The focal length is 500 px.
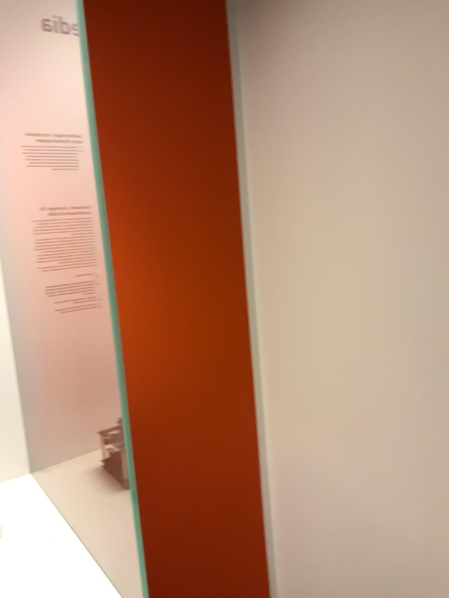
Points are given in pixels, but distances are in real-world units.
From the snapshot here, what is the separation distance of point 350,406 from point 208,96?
0.90 metres

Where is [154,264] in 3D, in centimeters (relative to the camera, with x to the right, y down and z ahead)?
(-18, -7, 127)

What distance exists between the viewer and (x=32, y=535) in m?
0.85

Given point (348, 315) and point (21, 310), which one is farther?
point (348, 315)

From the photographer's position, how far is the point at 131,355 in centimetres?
124

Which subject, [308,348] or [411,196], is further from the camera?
[308,348]

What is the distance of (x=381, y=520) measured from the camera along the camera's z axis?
1.20 m

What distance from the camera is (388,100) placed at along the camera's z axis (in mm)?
1026

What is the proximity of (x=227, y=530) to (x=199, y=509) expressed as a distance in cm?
14

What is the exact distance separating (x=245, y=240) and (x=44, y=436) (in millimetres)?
747

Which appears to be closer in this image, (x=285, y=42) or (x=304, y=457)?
(x=285, y=42)

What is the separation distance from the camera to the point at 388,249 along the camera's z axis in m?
1.08

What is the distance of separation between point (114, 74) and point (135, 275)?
0.48 m

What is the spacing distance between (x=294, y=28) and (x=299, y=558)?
145cm

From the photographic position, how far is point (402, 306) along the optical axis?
1.07 m

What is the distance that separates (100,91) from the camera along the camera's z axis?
3.84 ft

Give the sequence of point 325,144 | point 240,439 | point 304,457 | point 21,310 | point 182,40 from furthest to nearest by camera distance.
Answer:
point 240,439 → point 304,457 → point 182,40 → point 325,144 → point 21,310

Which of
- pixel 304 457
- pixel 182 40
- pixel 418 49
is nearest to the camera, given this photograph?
pixel 418 49

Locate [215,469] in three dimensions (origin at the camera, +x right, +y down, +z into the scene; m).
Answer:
(-0.02, 0.52, 1.44)

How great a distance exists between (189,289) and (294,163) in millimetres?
432

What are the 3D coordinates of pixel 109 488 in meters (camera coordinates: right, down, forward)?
(-0.24, 0.41, 1.04)

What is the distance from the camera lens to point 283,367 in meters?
1.41

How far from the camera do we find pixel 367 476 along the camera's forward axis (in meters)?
1.21
